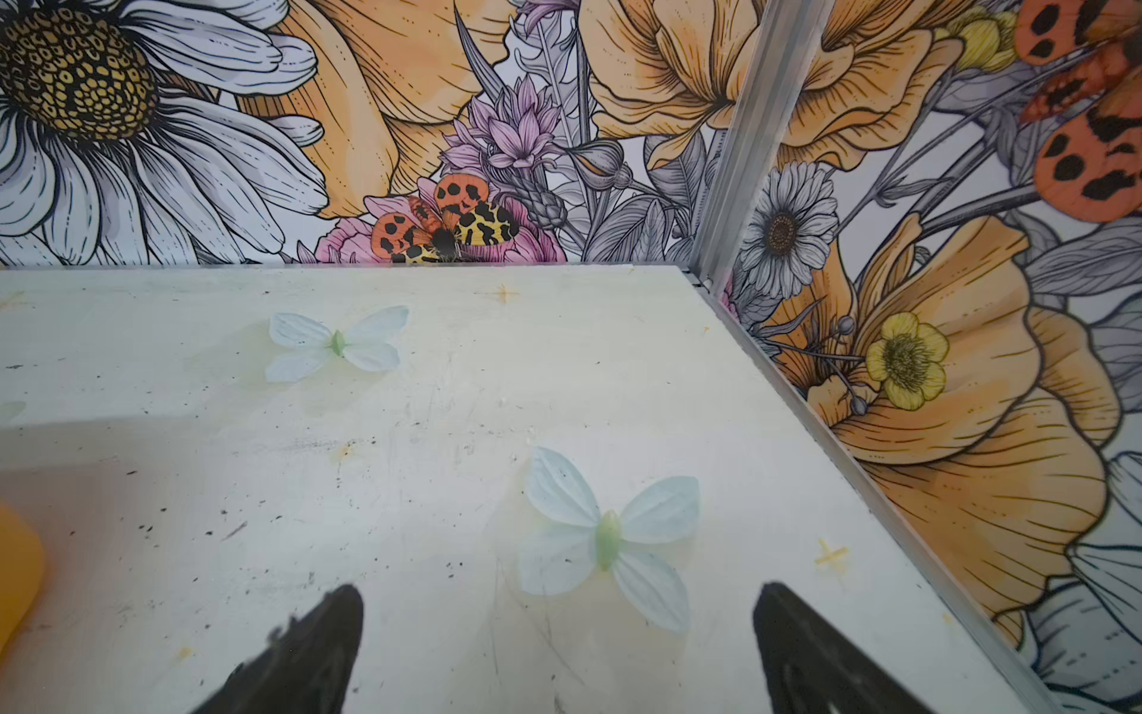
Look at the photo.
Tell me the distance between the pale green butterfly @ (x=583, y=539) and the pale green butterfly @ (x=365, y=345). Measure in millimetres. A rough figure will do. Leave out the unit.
213
